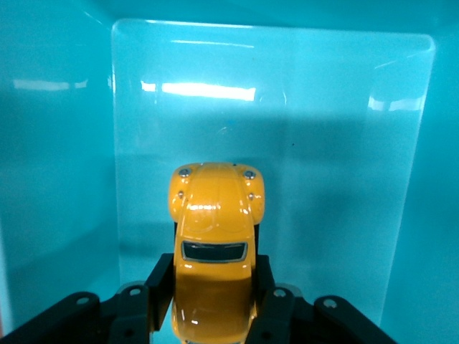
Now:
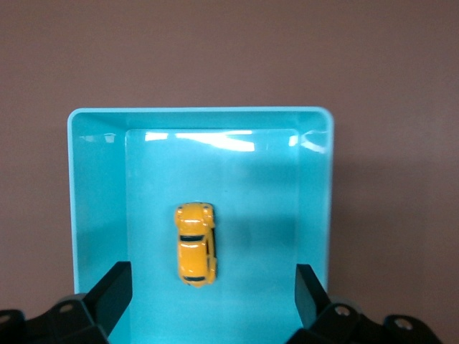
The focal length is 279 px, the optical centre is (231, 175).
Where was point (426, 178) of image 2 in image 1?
out of view
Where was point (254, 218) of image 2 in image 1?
[335, 191]
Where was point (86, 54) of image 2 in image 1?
out of view
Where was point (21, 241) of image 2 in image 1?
out of view
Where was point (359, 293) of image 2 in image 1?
out of view
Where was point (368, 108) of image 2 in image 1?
out of view
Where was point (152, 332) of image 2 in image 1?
out of view
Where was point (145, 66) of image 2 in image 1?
out of view
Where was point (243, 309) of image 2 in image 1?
hidden
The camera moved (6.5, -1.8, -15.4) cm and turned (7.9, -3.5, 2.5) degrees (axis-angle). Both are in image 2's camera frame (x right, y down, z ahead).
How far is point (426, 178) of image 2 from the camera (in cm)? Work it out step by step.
Match in image 1: out of view, so can't triangulate
Estimated depth ~ 34.3 cm
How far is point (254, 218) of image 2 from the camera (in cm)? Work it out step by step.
Match in image 1: (335, 191)
Lens distortion: small
Without the rotation = (335, 191) rotated by (-7.9, 3.5, -2.5) degrees = (358, 226)
Parallax in x = 358 - 254 = 104 px
Pixels from centre = 358 - 231 = 127 px
Depth = (focal length * move right - pixels from centre * move ahead) / parallax = (279 * 6.5 - 127 * (-15.4)) / 104 = (1813.5 - (-1955.8)) / 104 = 3769.3 / 104 = 36.2 cm
